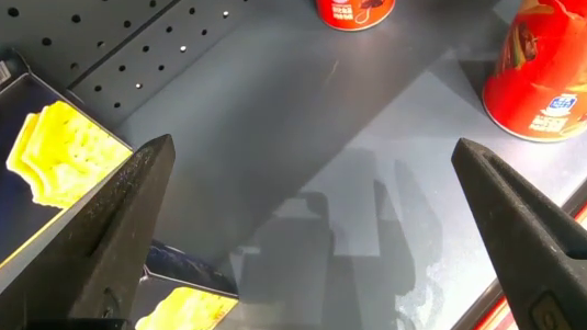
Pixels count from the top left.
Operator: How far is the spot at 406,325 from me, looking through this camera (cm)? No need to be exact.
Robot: ~22 centimeters
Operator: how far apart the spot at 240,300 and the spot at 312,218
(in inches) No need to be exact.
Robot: ~3 inches
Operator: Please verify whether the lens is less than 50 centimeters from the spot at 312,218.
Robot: yes
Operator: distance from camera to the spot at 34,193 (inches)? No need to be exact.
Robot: ~10 inches
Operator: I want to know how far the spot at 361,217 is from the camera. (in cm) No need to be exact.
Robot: ~25 centimeters
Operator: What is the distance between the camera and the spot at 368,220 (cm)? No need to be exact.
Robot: ~25 centimeters
